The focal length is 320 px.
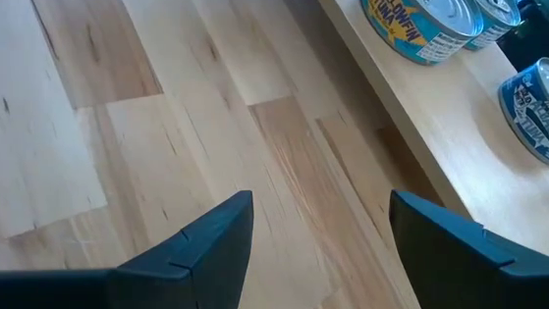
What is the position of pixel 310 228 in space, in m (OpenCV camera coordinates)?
(0.021, 0.042, 0.180)

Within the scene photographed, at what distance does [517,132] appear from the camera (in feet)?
0.772

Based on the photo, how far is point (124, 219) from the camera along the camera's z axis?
14.4cm

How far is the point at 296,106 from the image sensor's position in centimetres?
21.4

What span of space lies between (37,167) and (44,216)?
22 mm

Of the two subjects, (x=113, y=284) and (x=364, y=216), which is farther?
(x=364, y=216)

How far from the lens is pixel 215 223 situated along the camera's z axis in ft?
0.264

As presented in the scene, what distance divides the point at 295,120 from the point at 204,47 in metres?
0.073

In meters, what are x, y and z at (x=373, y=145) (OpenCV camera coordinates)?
(0.073, -0.007, 0.230)

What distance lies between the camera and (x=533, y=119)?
0.734 ft

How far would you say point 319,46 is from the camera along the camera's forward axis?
251mm

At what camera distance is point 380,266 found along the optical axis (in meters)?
0.189

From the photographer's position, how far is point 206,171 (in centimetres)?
16.9

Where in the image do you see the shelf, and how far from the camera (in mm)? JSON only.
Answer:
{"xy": [432, 114], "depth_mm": 201}

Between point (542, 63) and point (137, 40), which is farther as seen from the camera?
point (542, 63)

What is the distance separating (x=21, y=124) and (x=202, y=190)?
0.082 m

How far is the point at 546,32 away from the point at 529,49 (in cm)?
13.2

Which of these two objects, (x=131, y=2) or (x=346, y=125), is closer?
(x=131, y=2)
